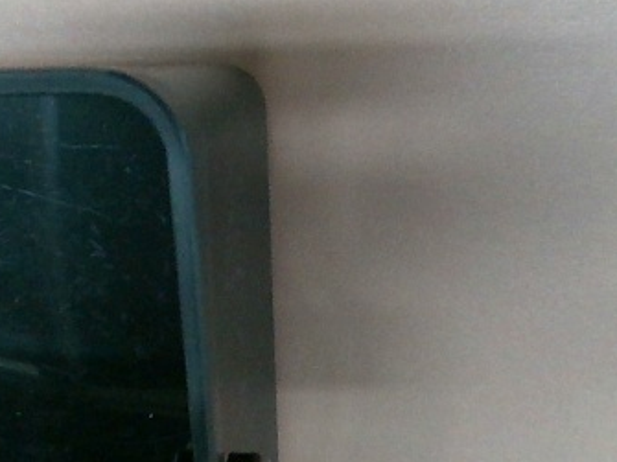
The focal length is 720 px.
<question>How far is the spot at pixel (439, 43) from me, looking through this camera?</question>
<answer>0.20 m</answer>
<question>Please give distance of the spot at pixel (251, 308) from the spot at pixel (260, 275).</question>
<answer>0.02 m</answer>
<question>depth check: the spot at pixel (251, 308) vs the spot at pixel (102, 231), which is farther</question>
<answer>the spot at pixel (102, 231)</answer>
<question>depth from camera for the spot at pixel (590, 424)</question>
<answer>0.23 m</answer>
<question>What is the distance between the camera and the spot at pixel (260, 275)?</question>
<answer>0.21 m</answer>
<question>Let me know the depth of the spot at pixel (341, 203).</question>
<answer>0.22 m</answer>
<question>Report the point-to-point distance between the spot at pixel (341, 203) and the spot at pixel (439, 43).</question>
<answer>0.05 m</answer>
